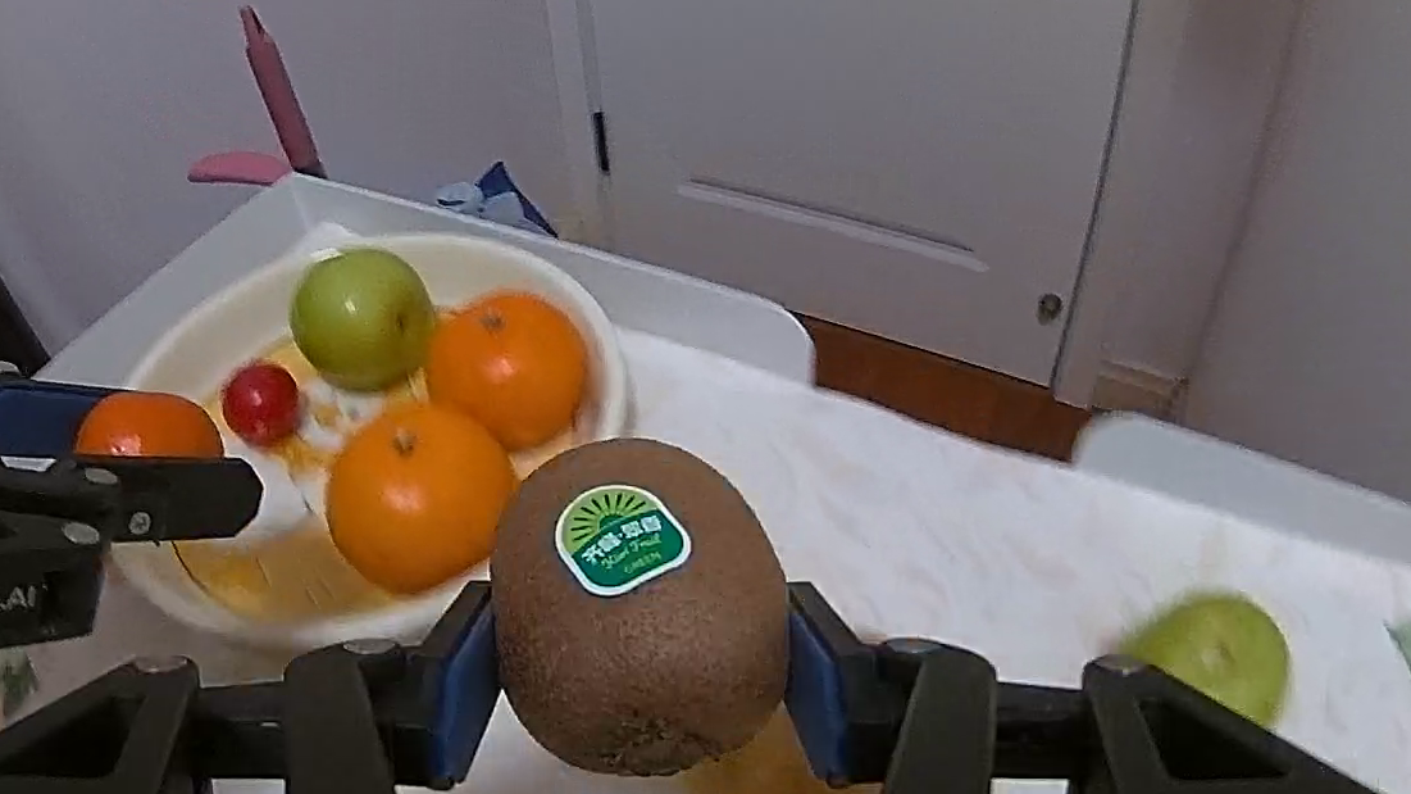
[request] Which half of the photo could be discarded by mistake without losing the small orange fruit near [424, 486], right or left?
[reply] right
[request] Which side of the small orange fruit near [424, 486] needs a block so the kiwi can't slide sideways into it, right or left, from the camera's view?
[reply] right
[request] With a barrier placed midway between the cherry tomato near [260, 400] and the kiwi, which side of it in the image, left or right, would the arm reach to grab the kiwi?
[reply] right
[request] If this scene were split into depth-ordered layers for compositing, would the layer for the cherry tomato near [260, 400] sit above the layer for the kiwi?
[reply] no
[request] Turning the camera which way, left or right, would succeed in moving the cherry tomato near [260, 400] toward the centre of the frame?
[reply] left
